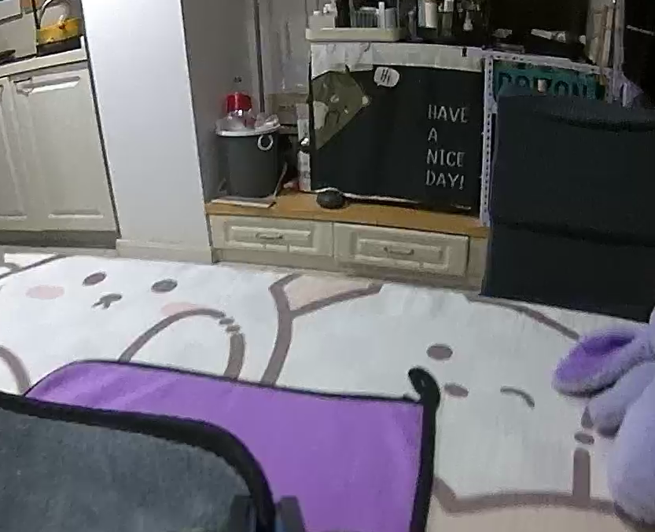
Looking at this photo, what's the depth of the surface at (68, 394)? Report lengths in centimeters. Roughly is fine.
38 cm
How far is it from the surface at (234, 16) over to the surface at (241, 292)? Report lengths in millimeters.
2045 mm
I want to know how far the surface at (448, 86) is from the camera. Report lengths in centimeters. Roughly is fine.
187 cm
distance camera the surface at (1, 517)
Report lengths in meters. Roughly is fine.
0.16 m
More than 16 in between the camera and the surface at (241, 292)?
yes
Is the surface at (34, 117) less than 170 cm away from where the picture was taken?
no
